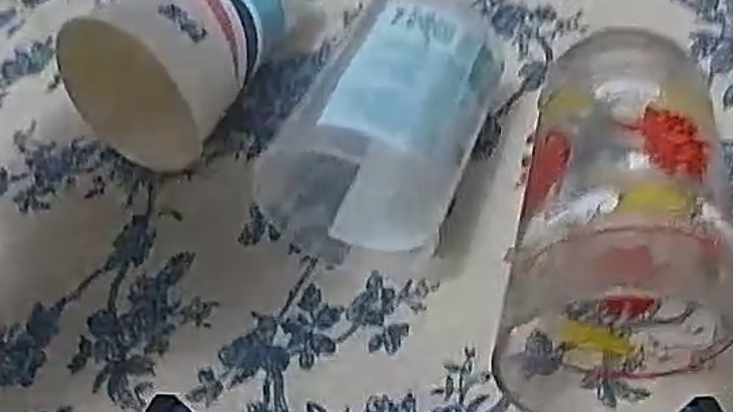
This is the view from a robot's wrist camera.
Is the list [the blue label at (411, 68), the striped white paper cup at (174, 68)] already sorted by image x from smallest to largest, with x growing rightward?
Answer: No
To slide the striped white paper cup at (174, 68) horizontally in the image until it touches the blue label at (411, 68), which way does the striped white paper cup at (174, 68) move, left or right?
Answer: Right
